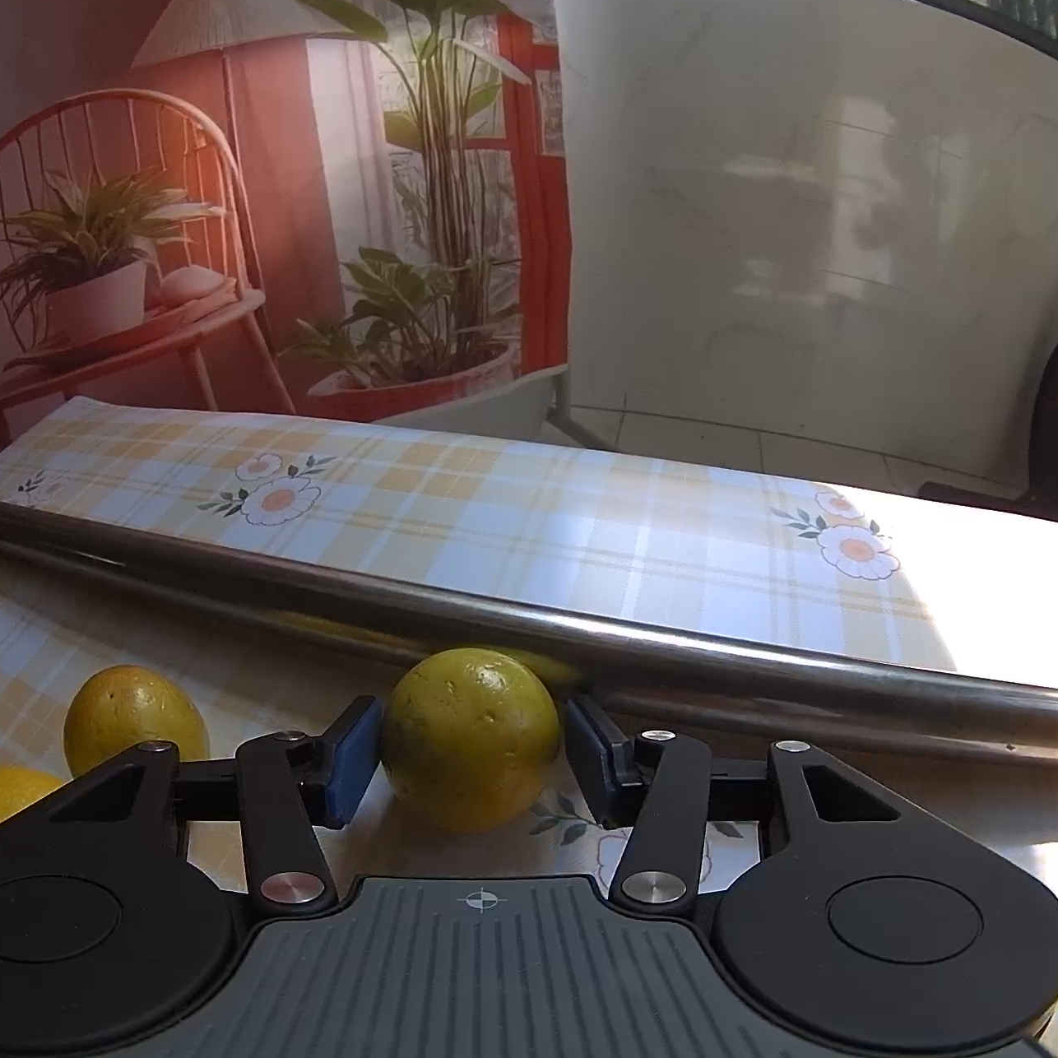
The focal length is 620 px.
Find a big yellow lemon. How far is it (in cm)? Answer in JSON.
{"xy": [468, 736], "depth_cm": 12.1}
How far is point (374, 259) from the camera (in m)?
0.79
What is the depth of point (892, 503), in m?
0.26
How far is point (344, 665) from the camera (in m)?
0.21
